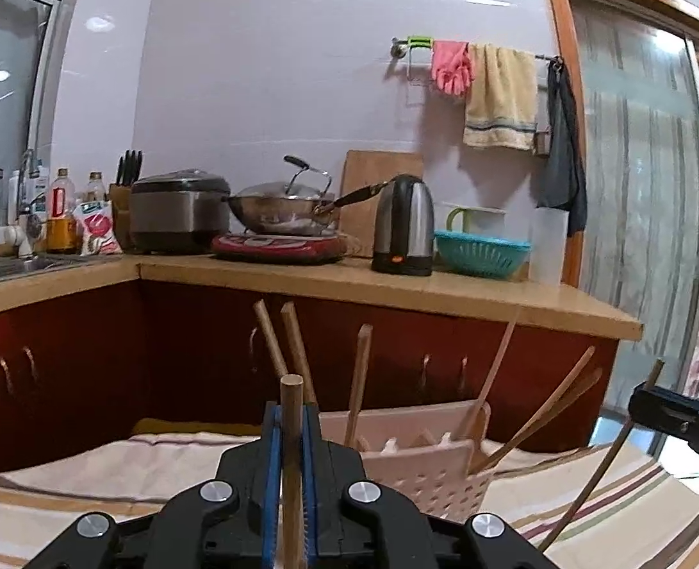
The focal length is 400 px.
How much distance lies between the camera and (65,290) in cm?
62.5

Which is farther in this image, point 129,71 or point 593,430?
point 129,71

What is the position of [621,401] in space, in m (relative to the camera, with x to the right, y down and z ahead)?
(1.182, 0.451, 1.336)

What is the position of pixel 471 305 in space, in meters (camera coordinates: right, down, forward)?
(0.226, 0.035, 0.703)

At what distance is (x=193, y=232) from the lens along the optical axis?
100.2cm

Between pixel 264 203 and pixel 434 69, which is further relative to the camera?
pixel 434 69

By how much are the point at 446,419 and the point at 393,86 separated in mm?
1182

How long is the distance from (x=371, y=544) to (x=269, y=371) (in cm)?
79.1

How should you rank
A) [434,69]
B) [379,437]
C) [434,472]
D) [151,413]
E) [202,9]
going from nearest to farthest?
[434,472], [379,437], [151,413], [434,69], [202,9]

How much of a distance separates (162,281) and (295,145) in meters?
0.718

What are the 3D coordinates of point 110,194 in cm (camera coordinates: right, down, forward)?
(-76.5, -31.4, 109.7)

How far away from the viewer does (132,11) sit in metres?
1.260

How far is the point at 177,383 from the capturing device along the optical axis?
2.904 ft

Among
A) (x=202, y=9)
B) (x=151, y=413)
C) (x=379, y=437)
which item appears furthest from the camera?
(x=202, y=9)

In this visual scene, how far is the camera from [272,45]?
50.51 inches

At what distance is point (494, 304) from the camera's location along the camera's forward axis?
0.692 metres

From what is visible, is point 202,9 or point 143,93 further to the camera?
point 143,93

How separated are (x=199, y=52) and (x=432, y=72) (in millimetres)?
951

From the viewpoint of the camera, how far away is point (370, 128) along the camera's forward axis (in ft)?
4.137

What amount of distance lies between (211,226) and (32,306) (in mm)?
577

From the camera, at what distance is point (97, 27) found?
3.611 feet

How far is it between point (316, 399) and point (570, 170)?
98.3 cm

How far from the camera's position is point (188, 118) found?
1.391 m
